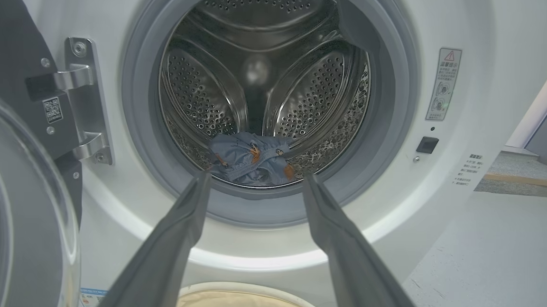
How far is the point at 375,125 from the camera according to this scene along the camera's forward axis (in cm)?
30.4

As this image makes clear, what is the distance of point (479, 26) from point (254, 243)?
0.39 m

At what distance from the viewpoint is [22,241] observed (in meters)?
0.17

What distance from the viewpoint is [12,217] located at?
0.16 m

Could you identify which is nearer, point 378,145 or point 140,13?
point 140,13

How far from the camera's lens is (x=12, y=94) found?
0.497 ft

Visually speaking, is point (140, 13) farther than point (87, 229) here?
No

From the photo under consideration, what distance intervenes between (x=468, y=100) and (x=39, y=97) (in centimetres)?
42.6

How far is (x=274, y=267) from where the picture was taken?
38.8 centimetres

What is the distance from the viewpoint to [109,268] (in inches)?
14.27

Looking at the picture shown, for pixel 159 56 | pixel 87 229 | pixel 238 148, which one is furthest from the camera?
pixel 238 148

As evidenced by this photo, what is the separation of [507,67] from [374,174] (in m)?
0.18

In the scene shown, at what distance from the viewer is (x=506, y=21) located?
0.714 ft

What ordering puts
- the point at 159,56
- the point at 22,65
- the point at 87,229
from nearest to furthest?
the point at 22,65, the point at 159,56, the point at 87,229

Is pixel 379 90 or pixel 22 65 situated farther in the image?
pixel 379 90

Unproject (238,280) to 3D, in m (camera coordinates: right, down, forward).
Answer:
(-0.060, 0.215, 0.392)

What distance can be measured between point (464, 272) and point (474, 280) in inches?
1.24

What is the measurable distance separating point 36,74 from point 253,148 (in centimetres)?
32.1

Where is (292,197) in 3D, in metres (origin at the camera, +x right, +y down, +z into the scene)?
(0.029, 0.073, 0.392)

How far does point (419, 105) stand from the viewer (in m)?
0.28

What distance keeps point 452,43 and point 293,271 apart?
37.5 centimetres

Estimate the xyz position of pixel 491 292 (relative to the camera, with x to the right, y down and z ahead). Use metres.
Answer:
(0.657, 0.418, 0.697)

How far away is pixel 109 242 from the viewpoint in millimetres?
329
